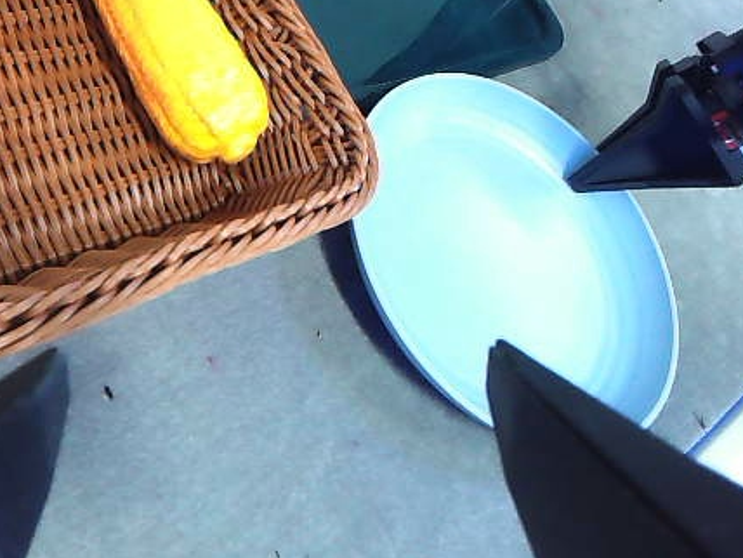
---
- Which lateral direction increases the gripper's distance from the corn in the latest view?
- Right
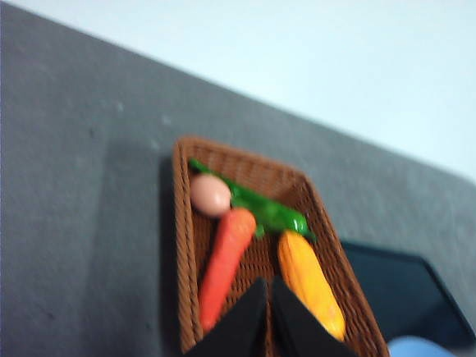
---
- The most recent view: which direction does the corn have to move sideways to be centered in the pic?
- Left
